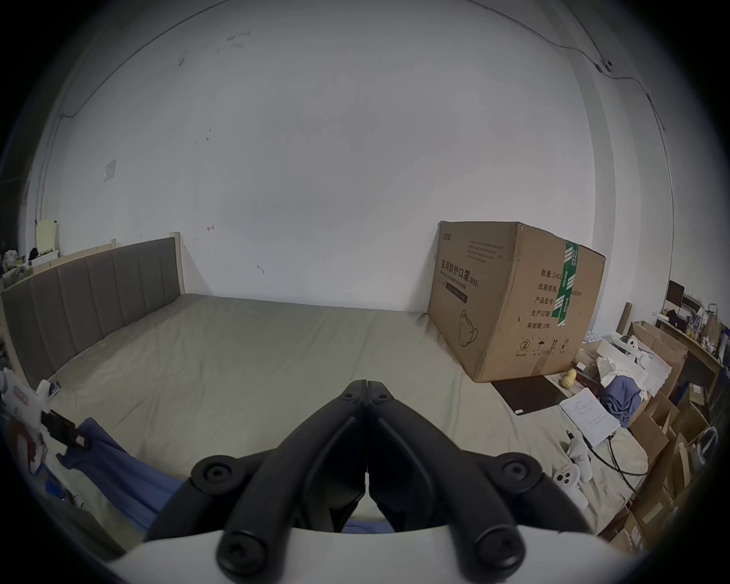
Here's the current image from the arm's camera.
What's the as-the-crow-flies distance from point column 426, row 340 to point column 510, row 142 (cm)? Close to 125.2 cm.
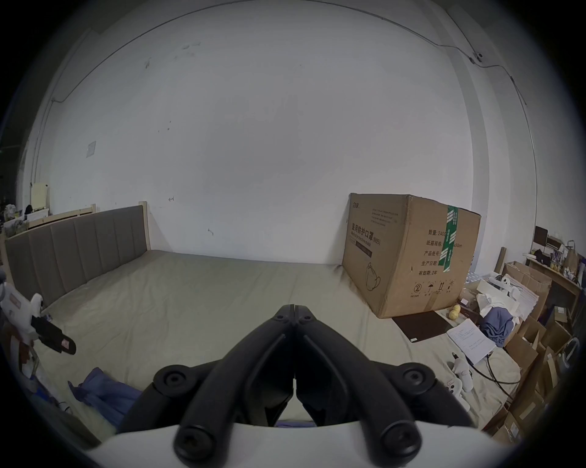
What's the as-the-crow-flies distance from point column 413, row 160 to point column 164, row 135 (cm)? Close to 191.3 cm.
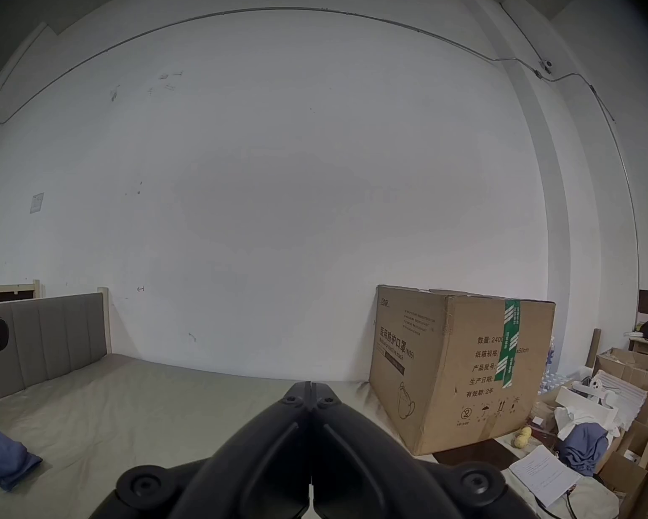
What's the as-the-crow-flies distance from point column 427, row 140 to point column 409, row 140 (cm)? Close to 13.1 cm.
